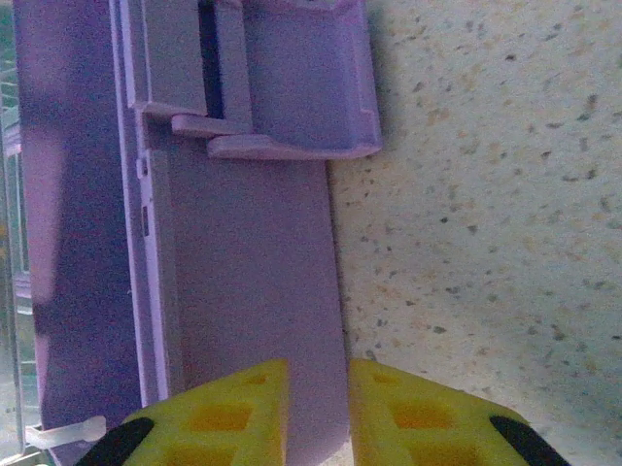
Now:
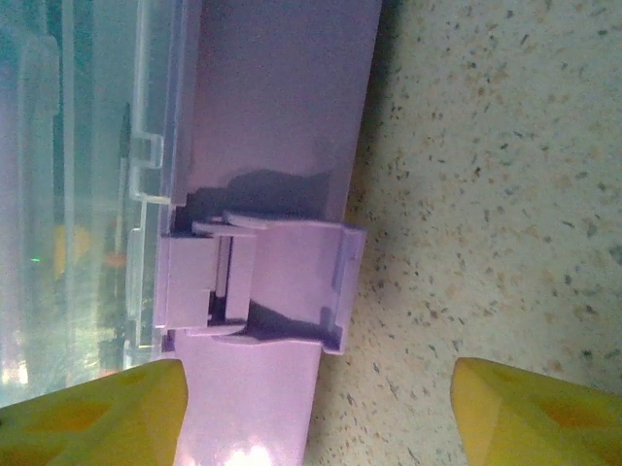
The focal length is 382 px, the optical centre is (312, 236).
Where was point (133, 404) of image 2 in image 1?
on the gripper
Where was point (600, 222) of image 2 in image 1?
[359, 333]
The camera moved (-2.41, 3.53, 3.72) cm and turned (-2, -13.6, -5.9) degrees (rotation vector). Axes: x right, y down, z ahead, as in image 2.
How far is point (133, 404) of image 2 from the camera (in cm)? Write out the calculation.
In image 1: it moves with the camera, so can't triangulate
Depth ≈ 6.9 cm
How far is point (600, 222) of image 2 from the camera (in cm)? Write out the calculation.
In image 1: (359, 333)
Lens distortion: small
With the camera's turn undone = (359, 333) rotated by (2, 13.6, 5.9) degrees = (444, 333)
Parallax in x = 444 - 600 = -156 px
Pixels from centre = 444 - 312 = 132 px
Depth = (focal length · move right - pixels from centre · move ahead) / parallax = (382 · (-2.41) - 132 · 3.72) / (-156) = (-920.62 - 491.04) / (-156) = -1411.66 / (-156) = 9.0 cm
